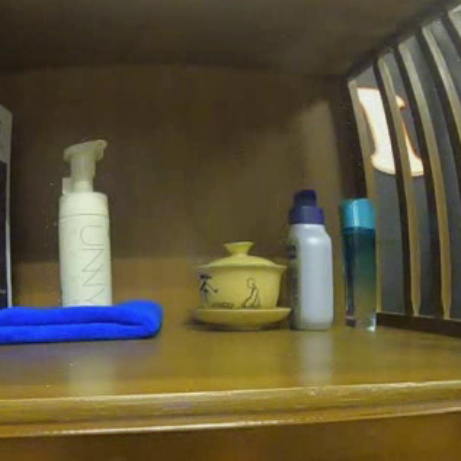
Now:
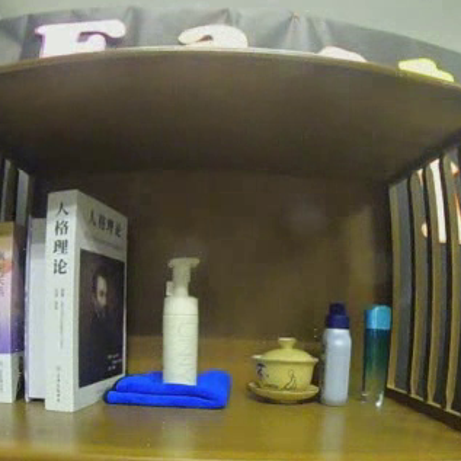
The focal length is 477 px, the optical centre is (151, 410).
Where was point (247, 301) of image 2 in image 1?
[178, 215]
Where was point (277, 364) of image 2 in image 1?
[228, 271]
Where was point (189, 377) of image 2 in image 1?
[100, 301]
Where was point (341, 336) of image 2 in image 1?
[315, 233]
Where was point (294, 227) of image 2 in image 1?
[232, 122]
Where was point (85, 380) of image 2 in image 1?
out of view
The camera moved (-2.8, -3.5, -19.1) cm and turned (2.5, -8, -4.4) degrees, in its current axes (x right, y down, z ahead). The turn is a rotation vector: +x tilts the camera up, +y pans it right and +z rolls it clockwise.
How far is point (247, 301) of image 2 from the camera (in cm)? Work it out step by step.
In image 1: (178, 215)
Lens distortion: too large to triangulate
Estimated depth ≈ 65.6 cm
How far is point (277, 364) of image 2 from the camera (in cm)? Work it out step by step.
In image 1: (228, 271)
Lens distortion: too large to triangulate
Estimated depth ≈ 54.5 cm
